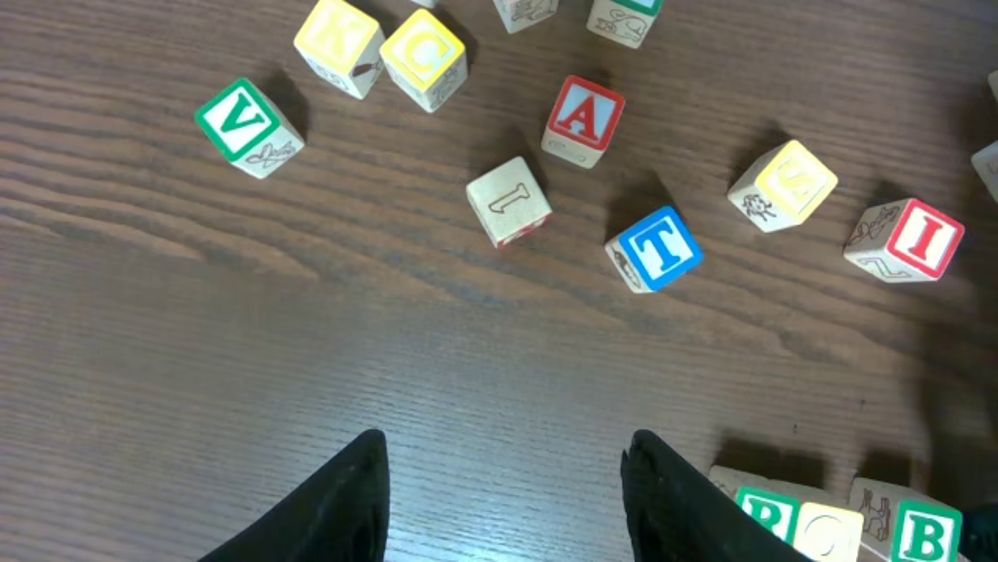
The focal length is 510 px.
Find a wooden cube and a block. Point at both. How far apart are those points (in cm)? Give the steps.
Wooden cube: at (424, 56), depth ≈ 23.3 cm
Block: at (240, 119), depth ≈ 23.0 cm
Offset across the image ≈ 8.9 cm
Depth offset = 23.3 - 23.0 = 0.3 cm
Straight-line distance = sqrt(offset across the image^2 + depth offset^2) = sqrt(8.9^2 + 0.3^2) = 8.9 cm
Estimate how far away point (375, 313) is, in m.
0.26
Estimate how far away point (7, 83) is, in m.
0.26
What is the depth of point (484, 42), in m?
0.26
